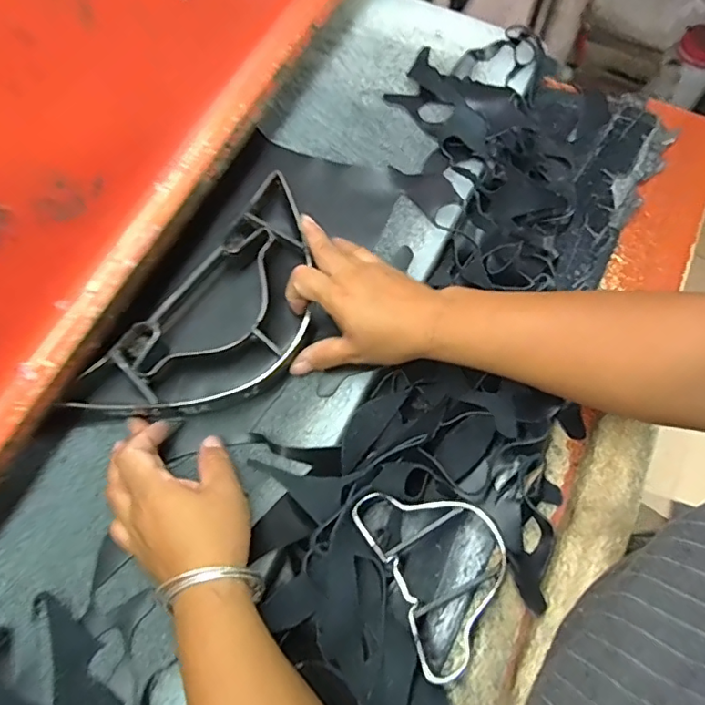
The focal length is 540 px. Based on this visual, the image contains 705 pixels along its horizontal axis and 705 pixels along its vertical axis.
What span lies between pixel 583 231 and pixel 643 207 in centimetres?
6.9

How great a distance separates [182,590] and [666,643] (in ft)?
0.881

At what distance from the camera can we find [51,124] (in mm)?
335

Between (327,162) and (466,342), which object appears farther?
(327,162)

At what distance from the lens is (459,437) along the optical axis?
1.475 feet

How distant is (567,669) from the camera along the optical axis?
24.2 centimetres

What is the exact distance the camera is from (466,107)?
0.550 m

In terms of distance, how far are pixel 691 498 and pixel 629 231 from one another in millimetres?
1129

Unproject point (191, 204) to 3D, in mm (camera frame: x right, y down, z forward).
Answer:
(-135, -126, 461)

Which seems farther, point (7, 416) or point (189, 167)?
point (189, 167)

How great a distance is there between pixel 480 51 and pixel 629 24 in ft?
5.445

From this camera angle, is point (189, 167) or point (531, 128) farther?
point (531, 128)

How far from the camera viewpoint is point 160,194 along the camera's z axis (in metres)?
0.438

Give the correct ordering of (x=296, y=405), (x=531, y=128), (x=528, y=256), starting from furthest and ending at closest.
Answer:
(x=531, y=128)
(x=528, y=256)
(x=296, y=405)

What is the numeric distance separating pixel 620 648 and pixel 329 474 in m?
0.249

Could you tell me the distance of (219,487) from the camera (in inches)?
14.88

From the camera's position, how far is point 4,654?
1.285 feet

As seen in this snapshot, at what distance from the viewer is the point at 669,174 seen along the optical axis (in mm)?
540

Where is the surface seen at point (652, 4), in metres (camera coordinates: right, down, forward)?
(0.969, -1.125, 1.702)

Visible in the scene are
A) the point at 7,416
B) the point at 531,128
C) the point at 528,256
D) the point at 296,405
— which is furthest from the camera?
the point at 531,128

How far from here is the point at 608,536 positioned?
387mm

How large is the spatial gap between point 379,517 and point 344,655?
0.337ft

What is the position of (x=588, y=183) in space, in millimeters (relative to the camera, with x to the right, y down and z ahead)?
(242, -173, 545)
